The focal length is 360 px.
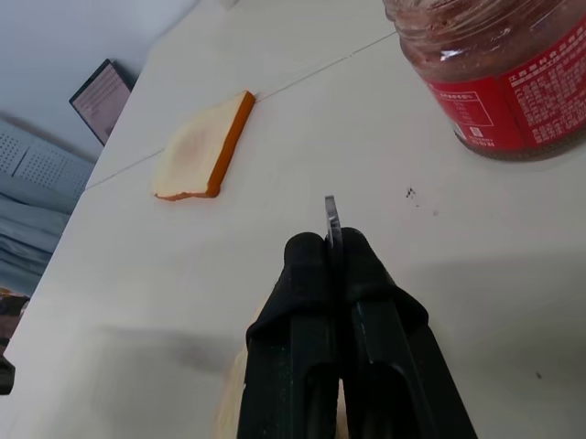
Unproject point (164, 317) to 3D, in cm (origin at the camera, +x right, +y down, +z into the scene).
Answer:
(-9.9, 7.9, 28.5)

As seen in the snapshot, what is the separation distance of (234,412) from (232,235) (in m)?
0.123

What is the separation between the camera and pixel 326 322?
0.062m

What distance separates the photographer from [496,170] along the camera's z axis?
0.155 m

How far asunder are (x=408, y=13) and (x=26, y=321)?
682 millimetres

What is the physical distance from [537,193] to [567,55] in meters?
0.051

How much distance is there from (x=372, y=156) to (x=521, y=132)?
0.082 m

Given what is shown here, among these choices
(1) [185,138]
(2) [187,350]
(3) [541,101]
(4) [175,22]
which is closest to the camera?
(3) [541,101]

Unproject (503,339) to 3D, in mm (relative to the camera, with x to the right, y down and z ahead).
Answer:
(76, 43, 126)

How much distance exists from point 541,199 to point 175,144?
352mm

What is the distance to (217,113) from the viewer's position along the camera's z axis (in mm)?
353

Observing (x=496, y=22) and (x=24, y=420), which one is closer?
(x=496, y=22)

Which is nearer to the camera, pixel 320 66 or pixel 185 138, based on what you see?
pixel 320 66

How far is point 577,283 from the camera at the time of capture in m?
0.119

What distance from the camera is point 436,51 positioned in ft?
0.389

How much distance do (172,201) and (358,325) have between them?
1.095 ft

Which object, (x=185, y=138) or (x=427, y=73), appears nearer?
(x=427, y=73)

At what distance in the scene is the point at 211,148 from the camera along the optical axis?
0.329 metres

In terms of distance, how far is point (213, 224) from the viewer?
29.1cm

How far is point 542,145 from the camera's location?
0.461 ft

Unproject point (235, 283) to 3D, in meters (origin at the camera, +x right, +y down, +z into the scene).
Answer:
(-0.035, 0.044, 0.241)

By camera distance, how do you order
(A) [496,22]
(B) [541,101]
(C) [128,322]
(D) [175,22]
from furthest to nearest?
(D) [175,22] > (C) [128,322] > (B) [541,101] > (A) [496,22]

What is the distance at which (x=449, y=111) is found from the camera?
0.485 feet
